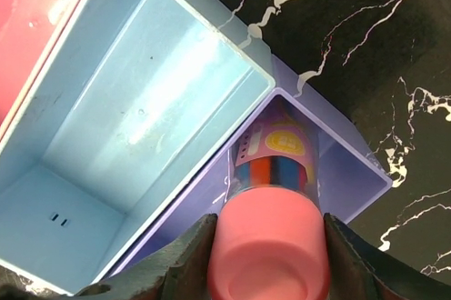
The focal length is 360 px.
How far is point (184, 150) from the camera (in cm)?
23.0
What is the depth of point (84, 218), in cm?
23.3
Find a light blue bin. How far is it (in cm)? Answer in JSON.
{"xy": [141, 90], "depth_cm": 21.3}
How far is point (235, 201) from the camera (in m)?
0.126
